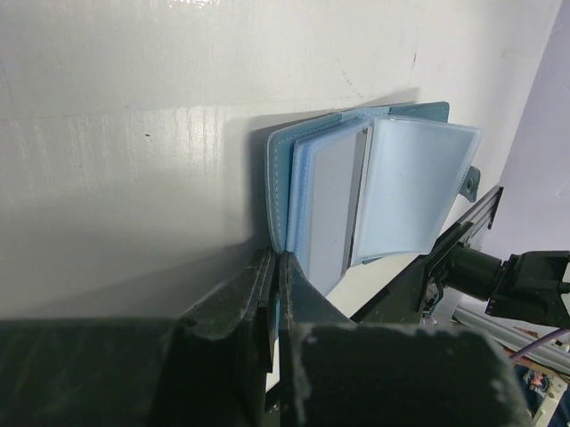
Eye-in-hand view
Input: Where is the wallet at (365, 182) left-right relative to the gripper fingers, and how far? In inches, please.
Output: 1.8 in to the right, approximately.
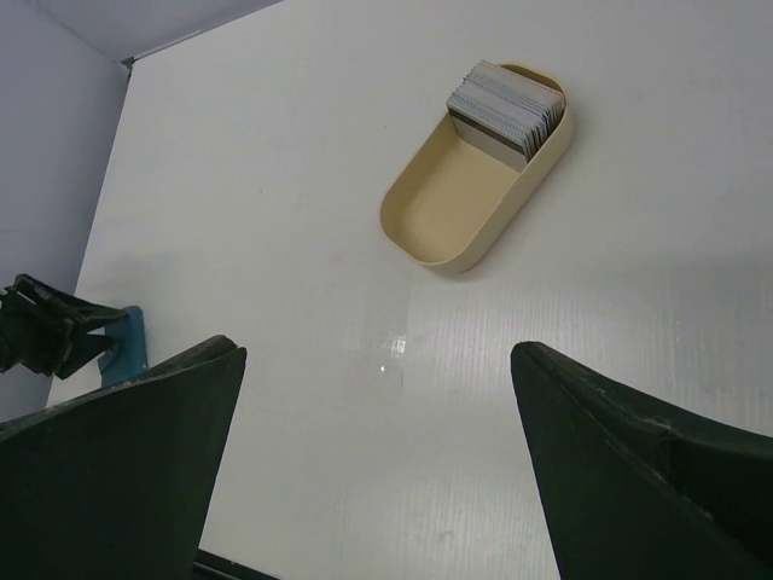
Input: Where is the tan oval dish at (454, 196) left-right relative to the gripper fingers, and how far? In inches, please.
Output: 2.7 in to the right, approximately.
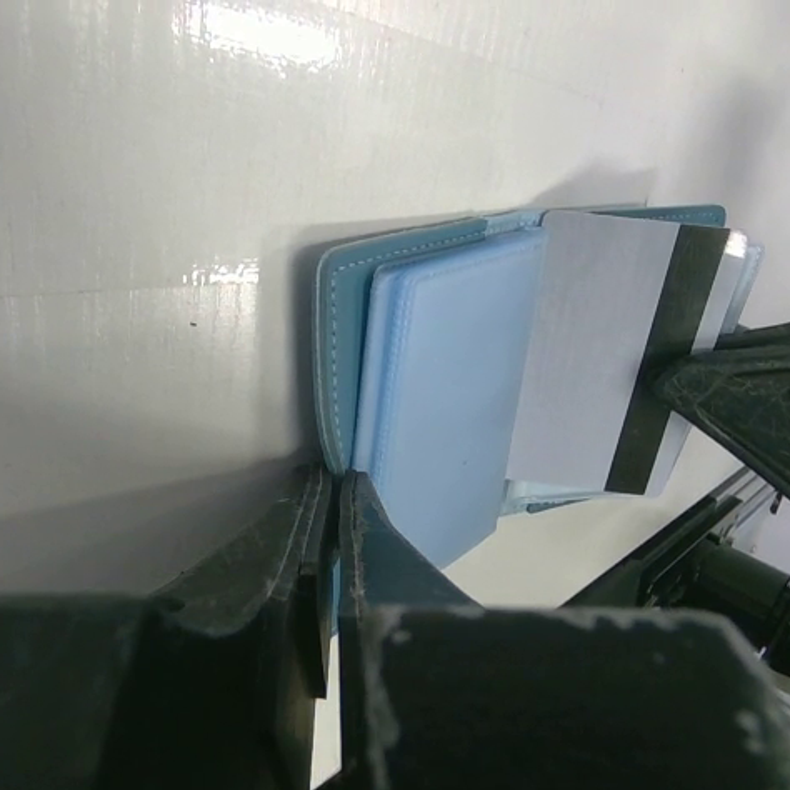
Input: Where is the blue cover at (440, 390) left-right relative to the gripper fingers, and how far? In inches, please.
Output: 1.0 in to the right, approximately.
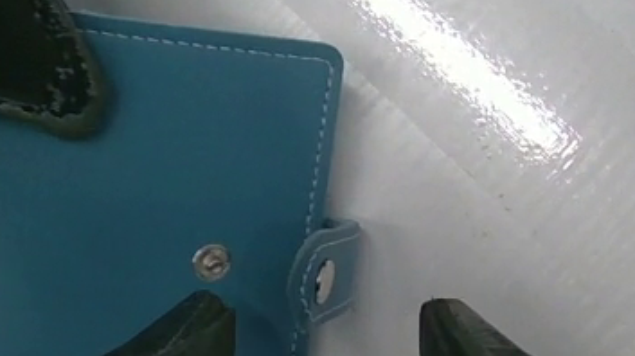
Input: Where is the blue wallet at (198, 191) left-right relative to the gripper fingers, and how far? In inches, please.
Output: 1.1 in to the left, approximately.
